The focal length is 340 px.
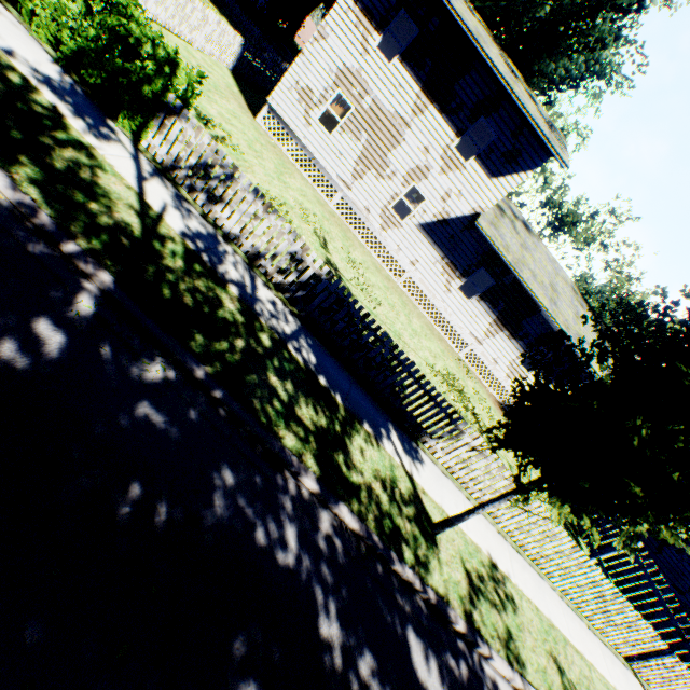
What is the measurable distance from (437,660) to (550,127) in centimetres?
1957

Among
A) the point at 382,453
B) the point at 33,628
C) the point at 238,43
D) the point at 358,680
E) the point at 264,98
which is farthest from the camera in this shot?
the point at 264,98

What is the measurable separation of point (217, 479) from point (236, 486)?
27cm

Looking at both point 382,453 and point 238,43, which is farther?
point 238,43

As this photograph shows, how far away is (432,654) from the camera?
195 inches

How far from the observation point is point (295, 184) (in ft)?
47.9

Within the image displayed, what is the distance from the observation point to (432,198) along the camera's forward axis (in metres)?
15.6

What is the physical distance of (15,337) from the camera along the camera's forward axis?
3.43m

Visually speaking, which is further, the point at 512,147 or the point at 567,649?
the point at 512,147

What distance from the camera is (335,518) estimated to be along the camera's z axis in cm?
515

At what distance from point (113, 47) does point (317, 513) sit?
8945 mm

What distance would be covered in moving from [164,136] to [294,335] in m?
4.89

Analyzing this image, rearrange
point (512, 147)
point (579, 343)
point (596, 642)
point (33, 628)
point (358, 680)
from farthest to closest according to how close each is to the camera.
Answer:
point (512, 147)
point (596, 642)
point (579, 343)
point (358, 680)
point (33, 628)

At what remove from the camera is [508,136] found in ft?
46.3

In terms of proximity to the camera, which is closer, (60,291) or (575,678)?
(60,291)

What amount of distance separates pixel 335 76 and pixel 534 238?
12.9 metres

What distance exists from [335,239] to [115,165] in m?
8.86

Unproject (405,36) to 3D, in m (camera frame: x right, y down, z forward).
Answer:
(3.08, -15.64, 17.47)

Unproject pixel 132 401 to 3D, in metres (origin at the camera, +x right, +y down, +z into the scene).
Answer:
(-2.42, 0.64, 3.92)

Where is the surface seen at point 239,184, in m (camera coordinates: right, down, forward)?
(-2.17, -3.31, 7.12)

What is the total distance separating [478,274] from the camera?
2586 cm

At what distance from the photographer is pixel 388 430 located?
7.68 m

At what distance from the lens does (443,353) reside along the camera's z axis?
1619 centimetres
